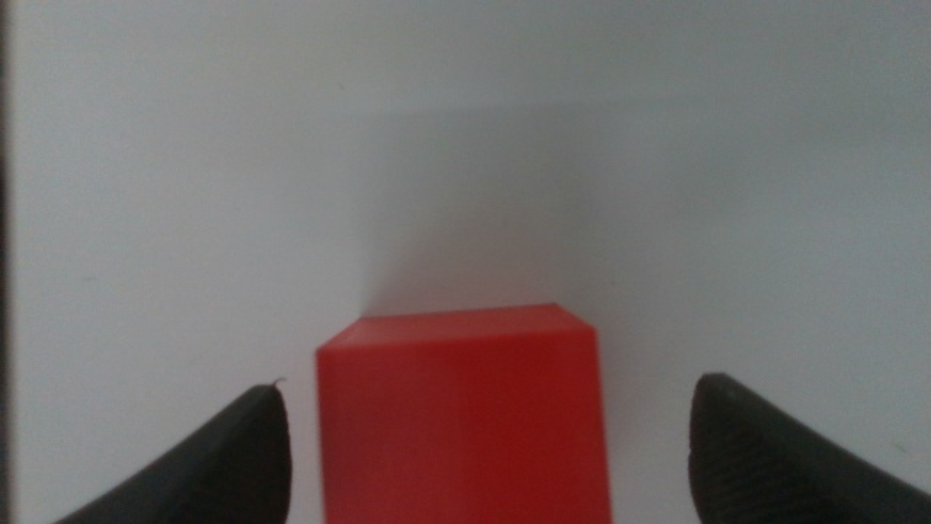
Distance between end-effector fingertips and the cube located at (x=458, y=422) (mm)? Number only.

7

